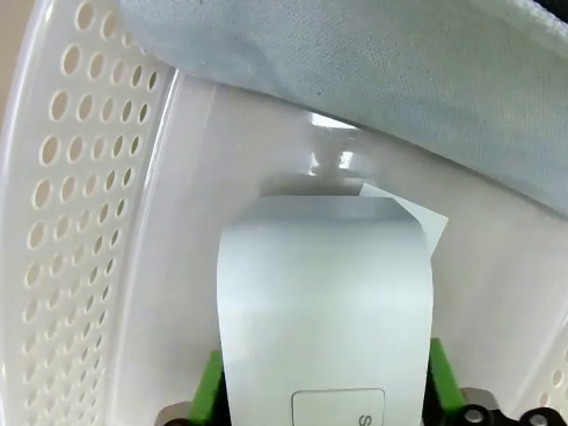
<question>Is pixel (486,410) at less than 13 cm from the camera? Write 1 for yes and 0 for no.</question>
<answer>1</answer>
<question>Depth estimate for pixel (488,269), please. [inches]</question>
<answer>6.2 in</answer>
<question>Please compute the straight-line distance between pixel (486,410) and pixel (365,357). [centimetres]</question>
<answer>3.8 cm</answer>
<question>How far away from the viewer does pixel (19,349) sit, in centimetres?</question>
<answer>11.2 cm</answer>
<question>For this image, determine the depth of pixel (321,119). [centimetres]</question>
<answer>15.5 cm</answer>
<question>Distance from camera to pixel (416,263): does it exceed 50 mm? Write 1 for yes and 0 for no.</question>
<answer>1</answer>
